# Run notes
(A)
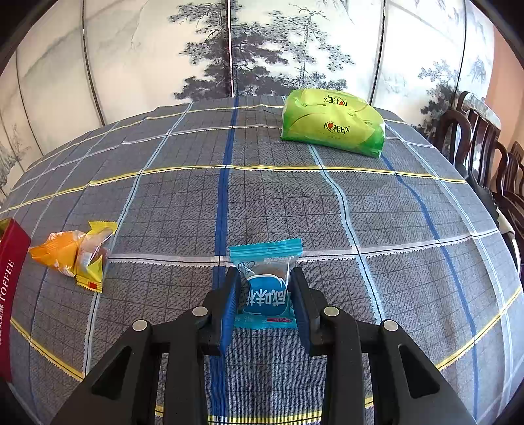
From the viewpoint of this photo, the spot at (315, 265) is 13.5 cm away.
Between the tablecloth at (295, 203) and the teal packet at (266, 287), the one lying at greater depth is the tablecloth.
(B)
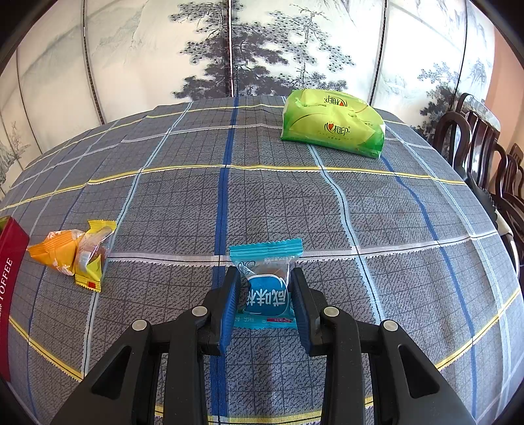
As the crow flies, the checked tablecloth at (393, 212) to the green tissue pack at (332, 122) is 12.5 cm.
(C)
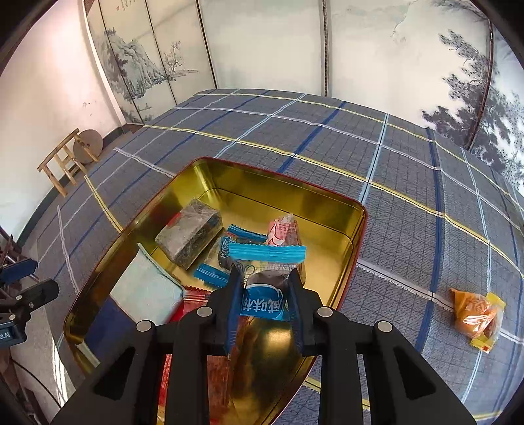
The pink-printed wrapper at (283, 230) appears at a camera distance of 15.3 cm.
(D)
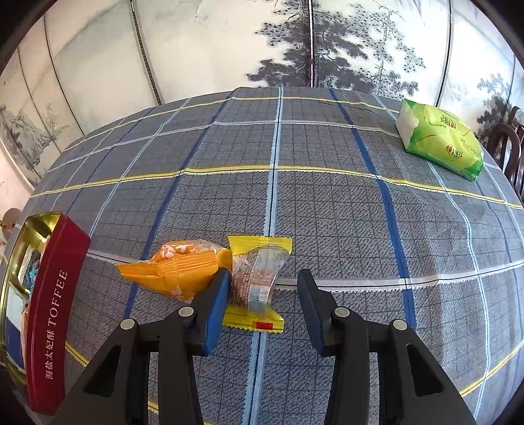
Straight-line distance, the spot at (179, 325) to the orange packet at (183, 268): 4.3 cm.
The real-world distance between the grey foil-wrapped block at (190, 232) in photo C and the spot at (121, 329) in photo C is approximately 10.6 cm.
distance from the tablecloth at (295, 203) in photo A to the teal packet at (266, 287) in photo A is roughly 9.0 cm
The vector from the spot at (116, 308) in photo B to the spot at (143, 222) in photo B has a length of 8.1 cm.
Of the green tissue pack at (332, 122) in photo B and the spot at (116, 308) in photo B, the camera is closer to the spot at (116, 308) in photo B.
